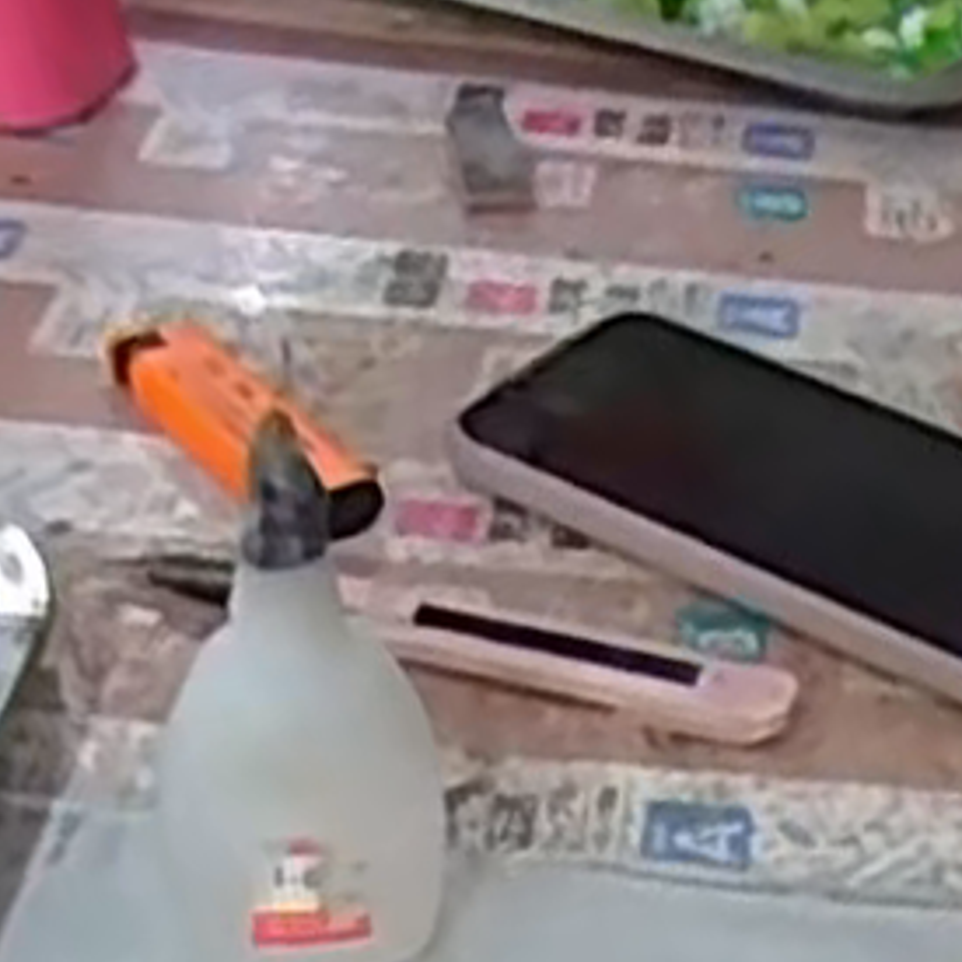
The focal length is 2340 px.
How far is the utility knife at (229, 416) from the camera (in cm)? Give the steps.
Opposite edges: (124, 331), (361, 536)
Physical size across the line of sight ≈ 6.8 cm
Size in the image = sqrt((361 - 124)^2 + (536 - 331)^2) = 313 px
Distance = focal length * physical size / size in the image = 2340 * 6.8 / 313 = 50.8 cm
